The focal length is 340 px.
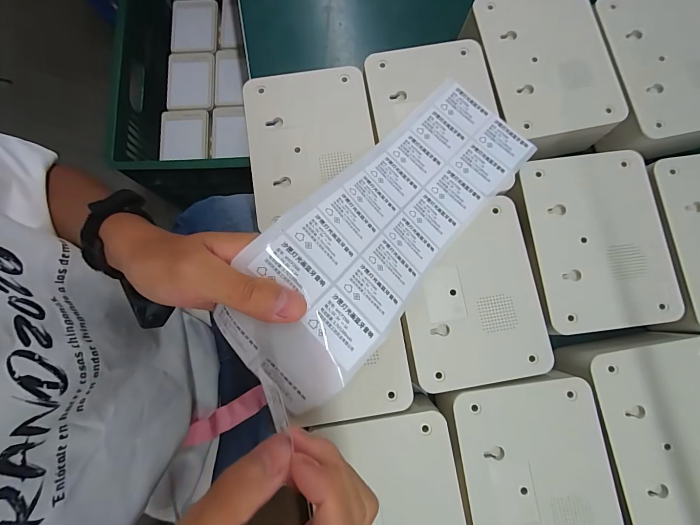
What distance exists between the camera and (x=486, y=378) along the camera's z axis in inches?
9.95

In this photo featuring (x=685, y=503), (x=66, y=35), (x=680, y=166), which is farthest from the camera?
(x=66, y=35)

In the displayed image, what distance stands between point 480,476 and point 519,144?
0.255m

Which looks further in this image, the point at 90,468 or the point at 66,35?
the point at 66,35

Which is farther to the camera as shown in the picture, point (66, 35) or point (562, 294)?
point (66, 35)

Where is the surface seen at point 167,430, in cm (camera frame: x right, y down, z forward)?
(-17.6, 16.3, 32.9)

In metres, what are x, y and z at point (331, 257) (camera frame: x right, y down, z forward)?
(-0.012, -0.003, 0.209)

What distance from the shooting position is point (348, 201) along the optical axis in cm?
23.5

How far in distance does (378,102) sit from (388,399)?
236mm

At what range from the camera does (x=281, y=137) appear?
281 mm

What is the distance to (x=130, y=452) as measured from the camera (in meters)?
0.292

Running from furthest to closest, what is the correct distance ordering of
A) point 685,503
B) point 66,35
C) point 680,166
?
1. point 66,35
2. point 680,166
3. point 685,503

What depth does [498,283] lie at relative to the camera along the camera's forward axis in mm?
262

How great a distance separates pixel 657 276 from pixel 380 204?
22.1 centimetres

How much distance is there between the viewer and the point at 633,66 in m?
0.292

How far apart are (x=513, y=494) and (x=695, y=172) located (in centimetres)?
28.9

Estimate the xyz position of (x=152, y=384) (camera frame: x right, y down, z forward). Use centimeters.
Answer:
(-19.2, 11.9, 33.2)

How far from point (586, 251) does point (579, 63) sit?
162 millimetres

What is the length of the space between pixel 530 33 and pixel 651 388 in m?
0.303

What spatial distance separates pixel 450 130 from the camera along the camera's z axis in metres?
0.281

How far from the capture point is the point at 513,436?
24.6 centimetres

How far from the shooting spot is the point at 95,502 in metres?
0.259
